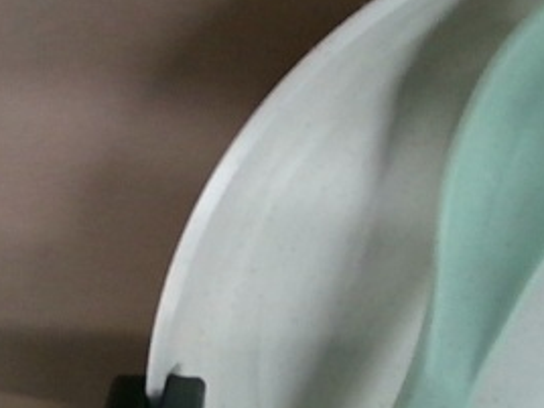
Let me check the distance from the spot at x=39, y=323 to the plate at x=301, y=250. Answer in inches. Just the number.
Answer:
2.3
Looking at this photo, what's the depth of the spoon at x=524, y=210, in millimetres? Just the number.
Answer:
157
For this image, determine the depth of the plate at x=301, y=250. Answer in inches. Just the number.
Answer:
6.5
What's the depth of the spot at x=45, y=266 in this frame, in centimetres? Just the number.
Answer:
16.4
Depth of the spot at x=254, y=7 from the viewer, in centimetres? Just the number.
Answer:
15.2
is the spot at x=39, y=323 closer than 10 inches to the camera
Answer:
yes
